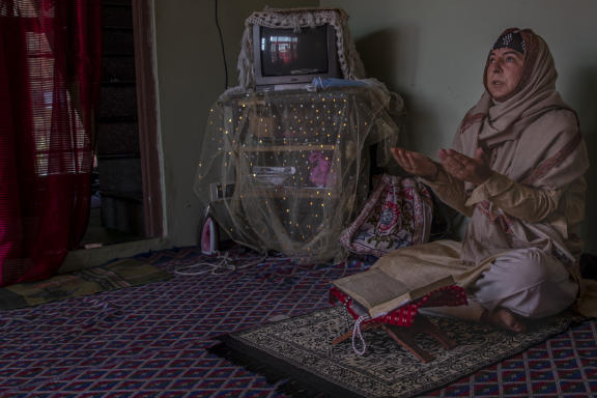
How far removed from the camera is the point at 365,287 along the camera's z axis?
81.9 inches

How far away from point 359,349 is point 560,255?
82 centimetres

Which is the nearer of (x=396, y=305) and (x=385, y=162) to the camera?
(x=396, y=305)

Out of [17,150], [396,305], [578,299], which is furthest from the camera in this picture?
[17,150]

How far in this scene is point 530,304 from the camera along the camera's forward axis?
2154 millimetres

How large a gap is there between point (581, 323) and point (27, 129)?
9.35 ft

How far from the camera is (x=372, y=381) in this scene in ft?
6.12

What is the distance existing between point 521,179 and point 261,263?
5.28ft

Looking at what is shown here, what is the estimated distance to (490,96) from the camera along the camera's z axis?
8.35ft

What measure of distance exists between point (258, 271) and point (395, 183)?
86 centimetres

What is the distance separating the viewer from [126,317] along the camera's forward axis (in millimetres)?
2700

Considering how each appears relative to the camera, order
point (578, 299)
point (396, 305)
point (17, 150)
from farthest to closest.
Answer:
1. point (17, 150)
2. point (578, 299)
3. point (396, 305)

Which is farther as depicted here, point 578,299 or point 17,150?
point 17,150

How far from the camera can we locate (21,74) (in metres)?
3.41

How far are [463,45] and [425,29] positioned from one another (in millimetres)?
327

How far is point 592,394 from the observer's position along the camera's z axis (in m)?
1.68

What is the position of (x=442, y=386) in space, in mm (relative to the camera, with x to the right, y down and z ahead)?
(415, 536, 1809)

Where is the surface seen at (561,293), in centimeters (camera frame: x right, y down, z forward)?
(95, 34, 221)

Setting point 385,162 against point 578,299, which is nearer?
point 578,299

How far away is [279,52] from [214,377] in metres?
2.10

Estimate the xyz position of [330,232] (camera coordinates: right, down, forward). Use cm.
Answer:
(17, 17, 324)

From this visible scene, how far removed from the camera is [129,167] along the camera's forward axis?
15.8ft

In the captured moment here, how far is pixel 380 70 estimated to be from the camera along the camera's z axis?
12.7 feet
